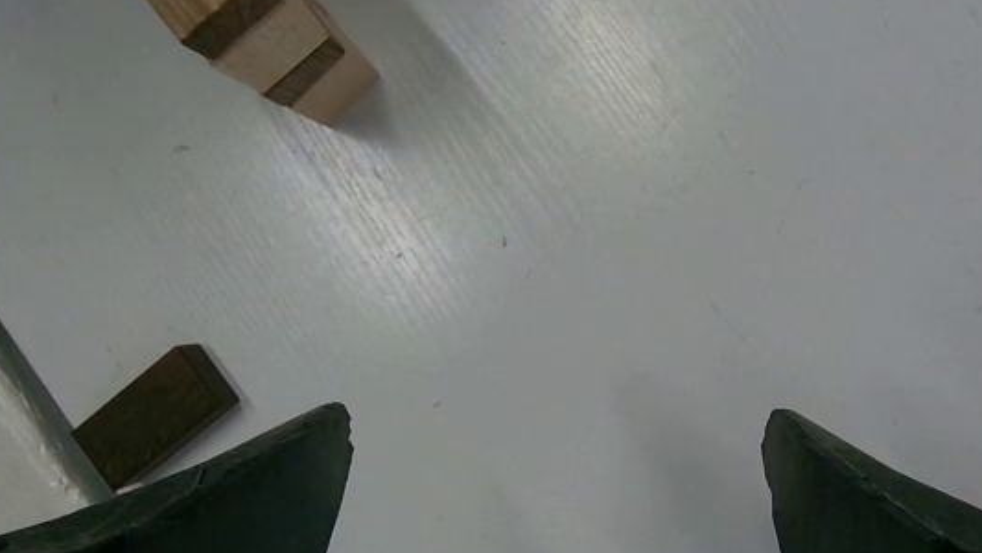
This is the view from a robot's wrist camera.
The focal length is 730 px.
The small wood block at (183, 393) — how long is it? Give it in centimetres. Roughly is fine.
6

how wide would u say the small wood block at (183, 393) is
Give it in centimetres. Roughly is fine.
3

